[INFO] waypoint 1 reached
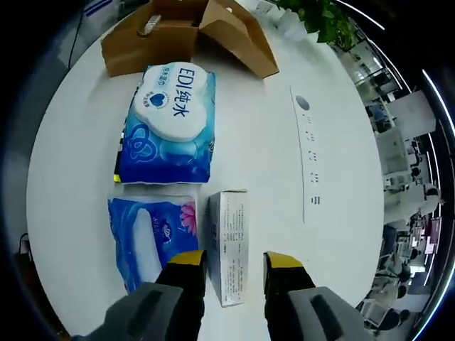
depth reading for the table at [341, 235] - 27.4 centimeters
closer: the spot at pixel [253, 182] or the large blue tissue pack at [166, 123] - the large blue tissue pack at [166, 123]
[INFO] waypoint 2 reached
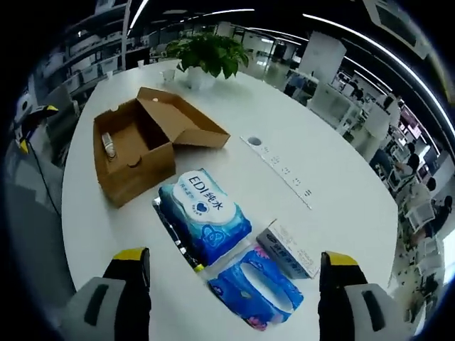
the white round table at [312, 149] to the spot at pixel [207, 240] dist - 47.9 centimeters
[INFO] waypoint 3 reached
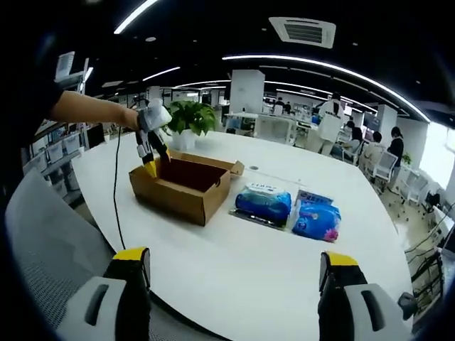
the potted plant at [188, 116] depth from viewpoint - 72.7 centimeters
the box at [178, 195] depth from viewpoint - 33.5 centimeters
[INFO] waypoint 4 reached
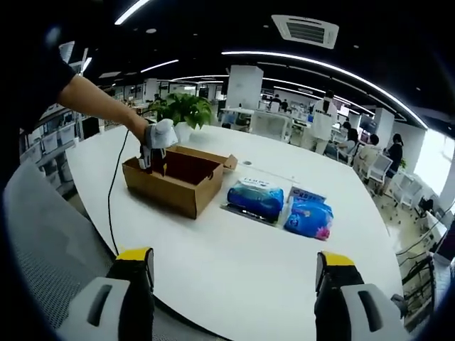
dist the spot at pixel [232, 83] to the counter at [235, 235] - 578.3 centimeters
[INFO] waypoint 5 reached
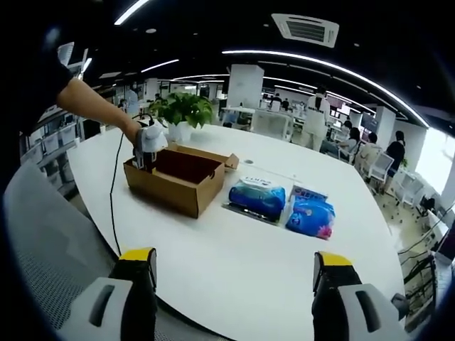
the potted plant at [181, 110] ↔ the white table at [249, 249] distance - 72.5 centimeters
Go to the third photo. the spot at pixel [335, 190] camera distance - 54.9 centimeters
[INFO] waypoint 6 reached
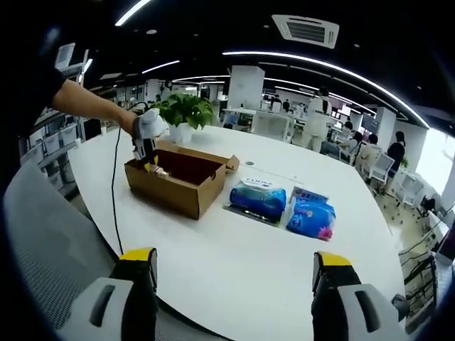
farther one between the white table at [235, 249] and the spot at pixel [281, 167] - the spot at pixel [281, 167]
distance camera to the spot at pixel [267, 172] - 61.7 centimeters
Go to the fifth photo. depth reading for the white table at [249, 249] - 29.6 centimeters
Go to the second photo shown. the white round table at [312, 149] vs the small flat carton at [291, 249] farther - the white round table
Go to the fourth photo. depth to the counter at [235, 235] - 32.8 centimeters
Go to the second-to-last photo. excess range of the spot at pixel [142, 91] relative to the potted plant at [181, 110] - 383.5 centimeters
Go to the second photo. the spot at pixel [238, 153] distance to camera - 39.0 centimeters
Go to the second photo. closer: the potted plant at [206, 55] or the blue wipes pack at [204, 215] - the blue wipes pack
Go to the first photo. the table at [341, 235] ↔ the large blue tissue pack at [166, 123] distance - 38.9 centimeters
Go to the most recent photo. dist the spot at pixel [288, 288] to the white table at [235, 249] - 13.9 centimeters
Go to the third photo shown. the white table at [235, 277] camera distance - 24.3 centimeters
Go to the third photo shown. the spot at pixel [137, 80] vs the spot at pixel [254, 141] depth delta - 307.6 centimeters
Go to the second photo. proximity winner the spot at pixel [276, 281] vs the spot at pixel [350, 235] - the spot at pixel [276, 281]
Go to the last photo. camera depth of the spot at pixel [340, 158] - 236.6 centimeters
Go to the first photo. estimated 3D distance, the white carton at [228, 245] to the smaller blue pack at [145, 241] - 7.2 centimeters
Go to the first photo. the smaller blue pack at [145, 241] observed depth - 10.1 centimeters
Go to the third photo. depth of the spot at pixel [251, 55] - 307.8 centimeters
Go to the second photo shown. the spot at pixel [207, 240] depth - 19.0 centimeters
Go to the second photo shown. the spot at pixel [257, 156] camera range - 39.9 centimeters
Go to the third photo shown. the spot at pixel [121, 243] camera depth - 26.3 centimeters
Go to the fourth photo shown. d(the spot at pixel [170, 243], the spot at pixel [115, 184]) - 33.6 centimeters
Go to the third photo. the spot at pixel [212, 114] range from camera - 81.7 centimeters
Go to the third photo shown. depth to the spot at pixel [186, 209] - 34.9 centimeters
